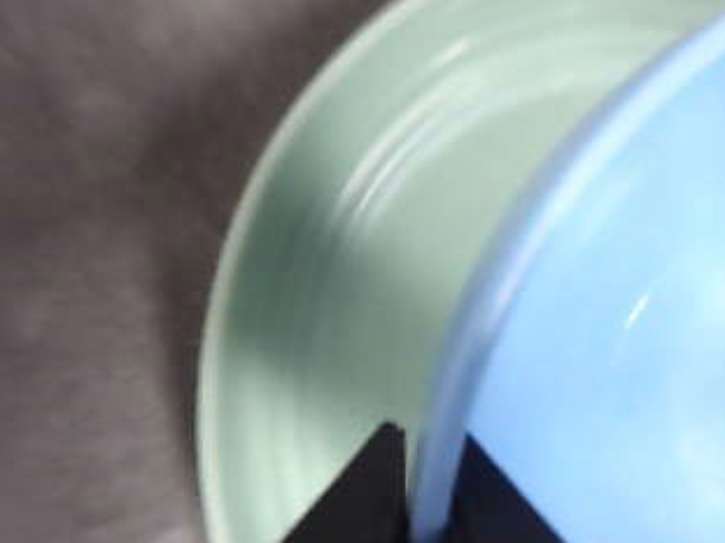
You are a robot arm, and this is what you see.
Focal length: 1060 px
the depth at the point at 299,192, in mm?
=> The depth is 203 mm.
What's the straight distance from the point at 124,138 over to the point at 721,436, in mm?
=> The distance is about 128 mm.
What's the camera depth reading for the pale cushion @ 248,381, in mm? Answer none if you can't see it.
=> none
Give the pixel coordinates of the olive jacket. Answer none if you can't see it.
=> none
